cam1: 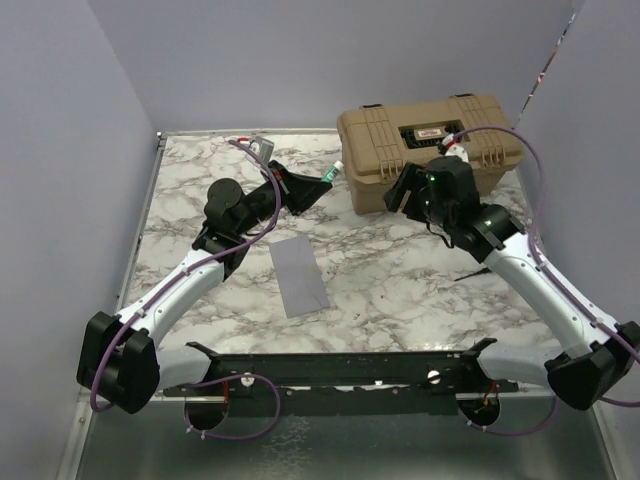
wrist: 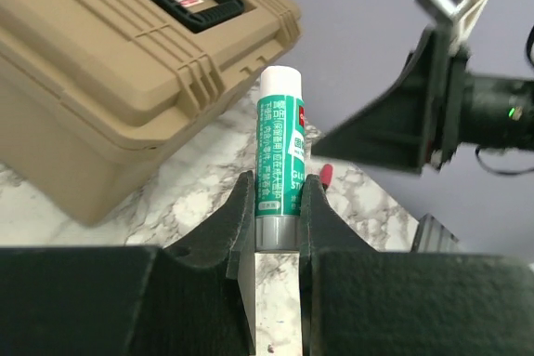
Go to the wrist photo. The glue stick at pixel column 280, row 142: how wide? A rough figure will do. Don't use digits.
two centimetres

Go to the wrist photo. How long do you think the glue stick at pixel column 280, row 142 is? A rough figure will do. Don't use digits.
seven centimetres

